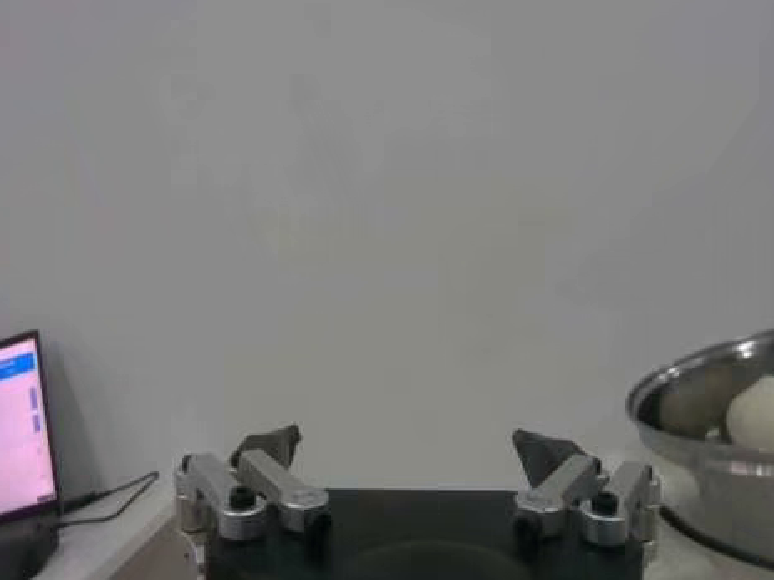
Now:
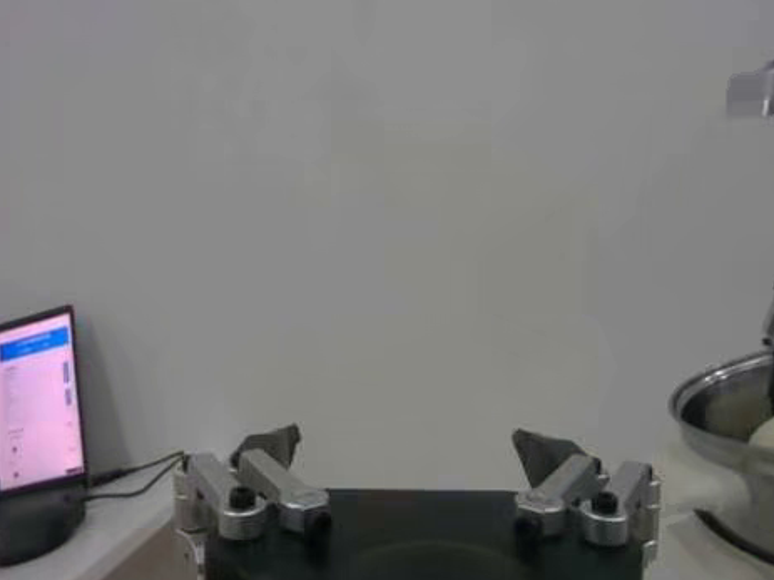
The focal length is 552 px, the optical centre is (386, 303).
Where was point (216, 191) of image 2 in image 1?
[180, 209]
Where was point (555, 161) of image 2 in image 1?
[514, 169]
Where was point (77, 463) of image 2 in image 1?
[49, 490]
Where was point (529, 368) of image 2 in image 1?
[497, 372]
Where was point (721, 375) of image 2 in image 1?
[674, 372]
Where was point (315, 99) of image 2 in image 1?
[275, 115]
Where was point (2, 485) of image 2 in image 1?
out of view
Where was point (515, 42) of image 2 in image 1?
[470, 55]
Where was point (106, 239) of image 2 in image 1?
[70, 262]
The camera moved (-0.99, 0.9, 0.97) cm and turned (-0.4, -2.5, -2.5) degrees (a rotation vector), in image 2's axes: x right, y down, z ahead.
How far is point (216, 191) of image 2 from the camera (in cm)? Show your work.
Match in image 1: (180, 209)
Lens distortion: small
Corrected for the turn = (180, 209) rotated by (0.4, 2.5, 2.5) degrees = (211, 198)
Parallax in y = 198 - 191 = 7 px, too small to triangulate
Depth ≈ 75.4 cm
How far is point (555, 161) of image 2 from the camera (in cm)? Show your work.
Match in image 1: (514, 169)
Lens distortion: small
Corrected for the turn = (514, 169) rotated by (0.4, 2.5, 2.5) degrees = (546, 170)
Parallax in x = 546 - 555 = -9 px, too small to triangulate
Depth ≈ 67.5 cm
